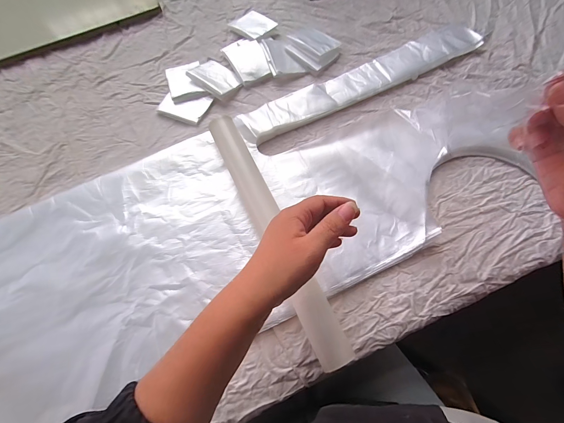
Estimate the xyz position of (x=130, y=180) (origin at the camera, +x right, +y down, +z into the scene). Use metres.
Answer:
(-0.226, -0.046, 0.413)

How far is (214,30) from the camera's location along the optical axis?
1.784 ft

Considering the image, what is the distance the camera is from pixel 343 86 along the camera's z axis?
46.2 centimetres

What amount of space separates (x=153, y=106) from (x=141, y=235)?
9.34 inches

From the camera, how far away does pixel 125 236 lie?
0.384 meters

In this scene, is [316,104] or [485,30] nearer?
[316,104]

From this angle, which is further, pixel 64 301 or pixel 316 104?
pixel 316 104

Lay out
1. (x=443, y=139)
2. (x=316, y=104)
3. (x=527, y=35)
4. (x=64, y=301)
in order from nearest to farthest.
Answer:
(x=64, y=301) → (x=443, y=139) → (x=316, y=104) → (x=527, y=35)

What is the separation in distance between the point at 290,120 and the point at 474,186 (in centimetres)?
28.9

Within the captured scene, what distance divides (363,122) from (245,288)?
0.345 meters

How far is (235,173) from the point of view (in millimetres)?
389

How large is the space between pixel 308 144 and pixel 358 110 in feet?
0.364

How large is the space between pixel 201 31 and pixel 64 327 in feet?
1.807

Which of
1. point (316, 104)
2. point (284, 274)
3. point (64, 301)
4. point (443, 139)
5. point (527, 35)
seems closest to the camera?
point (284, 274)

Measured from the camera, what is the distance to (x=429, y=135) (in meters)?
0.403

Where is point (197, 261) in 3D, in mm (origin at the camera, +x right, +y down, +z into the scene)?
(-113, 67, 370)

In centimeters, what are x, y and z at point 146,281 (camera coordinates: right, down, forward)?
(-17.7, 9.1, 36.0)

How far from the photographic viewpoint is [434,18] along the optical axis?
0.529 meters

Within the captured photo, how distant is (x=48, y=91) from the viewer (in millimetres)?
503

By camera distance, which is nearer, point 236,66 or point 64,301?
point 64,301

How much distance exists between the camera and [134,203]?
1.325 feet

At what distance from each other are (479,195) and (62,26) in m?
0.865

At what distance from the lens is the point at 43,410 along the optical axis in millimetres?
313
